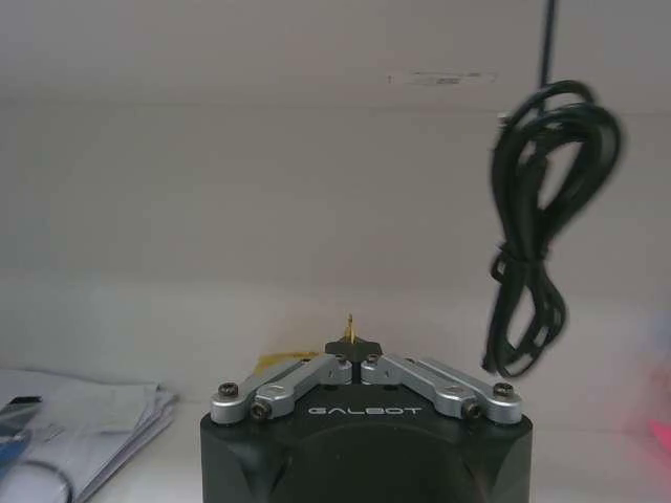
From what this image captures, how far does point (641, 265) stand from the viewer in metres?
0.403

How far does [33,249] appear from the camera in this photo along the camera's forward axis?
454 mm

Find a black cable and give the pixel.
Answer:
[535, 241]

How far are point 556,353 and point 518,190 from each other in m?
0.354

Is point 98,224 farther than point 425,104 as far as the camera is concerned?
Yes

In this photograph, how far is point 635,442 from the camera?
16.61 inches

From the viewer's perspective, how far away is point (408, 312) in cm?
43.2

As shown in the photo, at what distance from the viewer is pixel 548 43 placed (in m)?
0.165

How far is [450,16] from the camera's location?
0.186 meters

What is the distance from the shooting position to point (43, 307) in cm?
46.6

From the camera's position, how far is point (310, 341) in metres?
0.447

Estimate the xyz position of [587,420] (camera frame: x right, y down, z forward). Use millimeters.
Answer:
(278, 179, 438)

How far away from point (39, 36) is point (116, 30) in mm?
51

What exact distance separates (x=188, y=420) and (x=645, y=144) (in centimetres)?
53.0

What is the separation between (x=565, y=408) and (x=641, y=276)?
158mm

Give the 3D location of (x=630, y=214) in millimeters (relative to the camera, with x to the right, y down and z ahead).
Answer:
(293, -40, 395)

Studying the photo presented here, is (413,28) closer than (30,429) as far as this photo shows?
Yes

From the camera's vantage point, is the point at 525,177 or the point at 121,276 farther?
the point at 121,276
